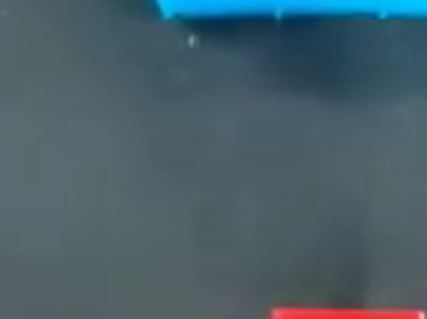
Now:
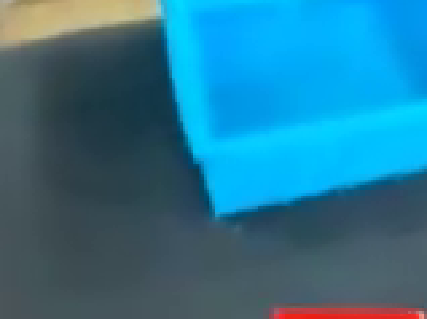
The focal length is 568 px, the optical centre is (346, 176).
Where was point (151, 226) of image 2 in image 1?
[78, 12]
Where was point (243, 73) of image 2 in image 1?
out of view
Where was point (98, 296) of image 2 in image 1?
out of view
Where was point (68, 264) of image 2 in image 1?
out of view
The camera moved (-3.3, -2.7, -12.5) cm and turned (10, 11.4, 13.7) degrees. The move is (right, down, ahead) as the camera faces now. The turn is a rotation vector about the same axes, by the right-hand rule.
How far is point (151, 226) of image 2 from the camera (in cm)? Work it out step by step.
In image 1: (78, 12)
Lens distortion: too large to triangulate
Depth by eye ≈ 28.5 cm
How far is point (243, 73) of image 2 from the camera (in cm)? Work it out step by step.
In image 1: out of view, so can't triangulate
Depth by eye ≈ 34.1 cm
